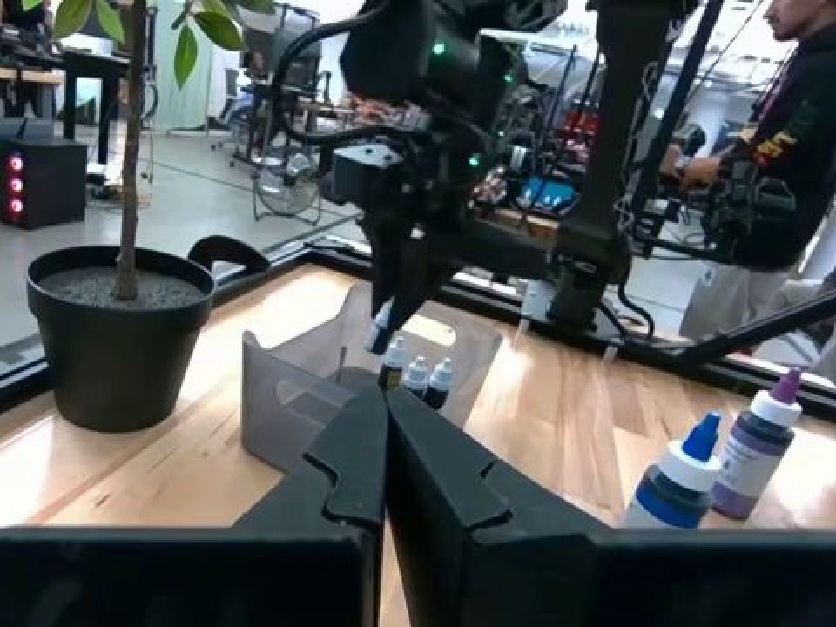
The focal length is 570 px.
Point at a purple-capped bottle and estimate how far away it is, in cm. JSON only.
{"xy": [761, 434], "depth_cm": 40.6}
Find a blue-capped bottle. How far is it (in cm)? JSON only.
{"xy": [669, 505], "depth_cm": 30.6}
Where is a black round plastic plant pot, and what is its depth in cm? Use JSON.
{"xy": [115, 349], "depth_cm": 34.2}
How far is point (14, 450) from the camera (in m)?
0.345
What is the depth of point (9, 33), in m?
2.807
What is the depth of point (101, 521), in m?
0.308
